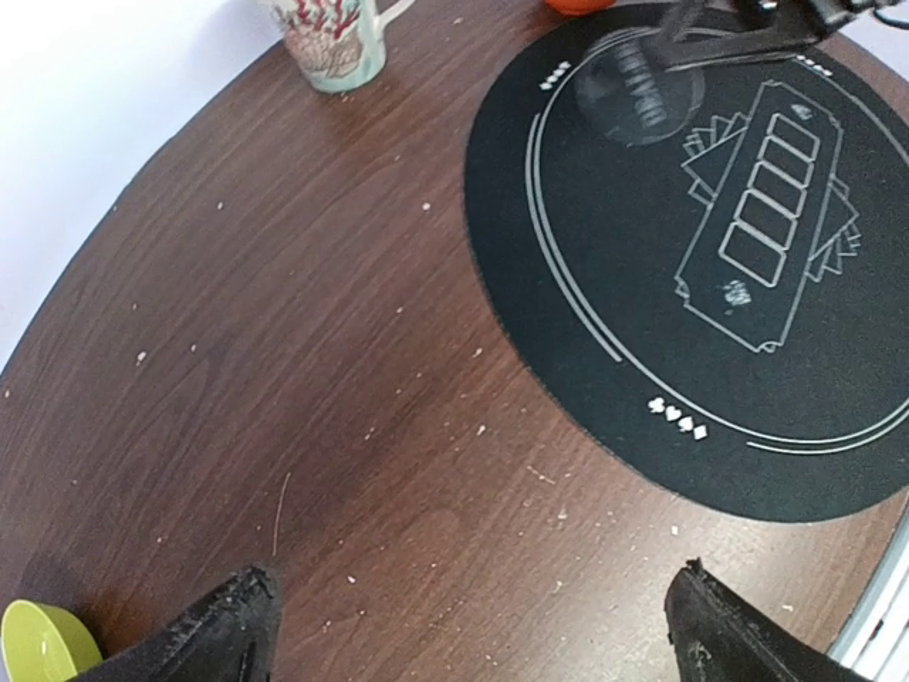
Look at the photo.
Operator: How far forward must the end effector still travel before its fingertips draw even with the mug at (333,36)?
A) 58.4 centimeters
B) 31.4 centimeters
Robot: B) 31.4 centimeters
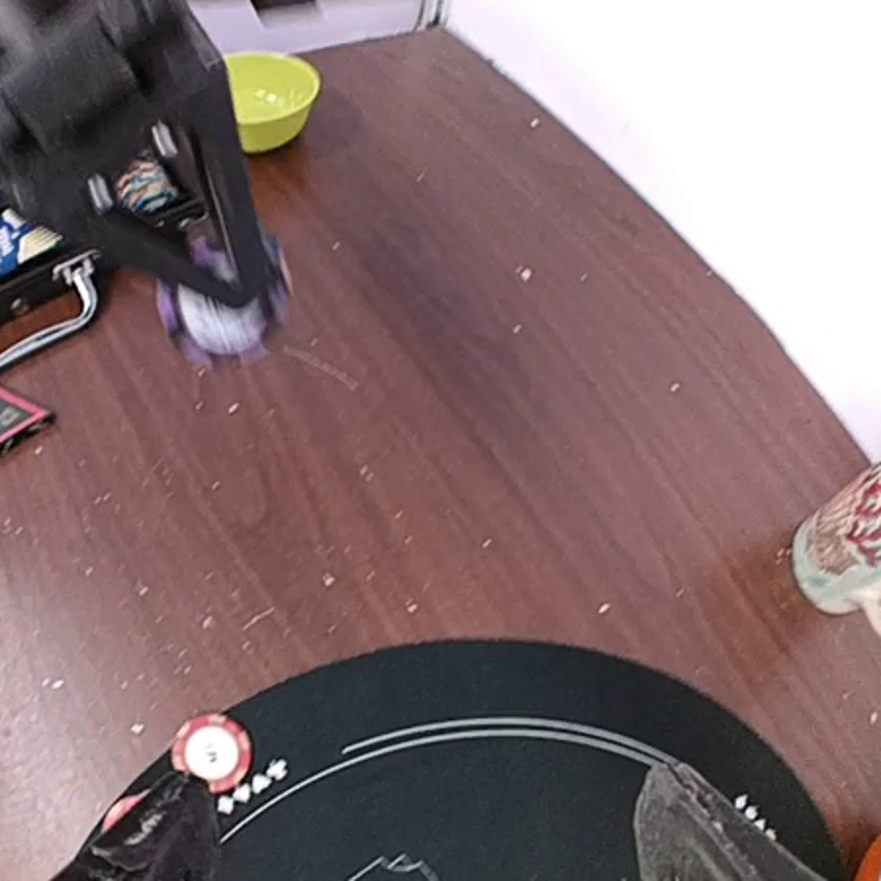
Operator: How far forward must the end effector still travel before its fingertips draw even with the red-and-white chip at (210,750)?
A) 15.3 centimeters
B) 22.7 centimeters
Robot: A) 15.3 centimeters
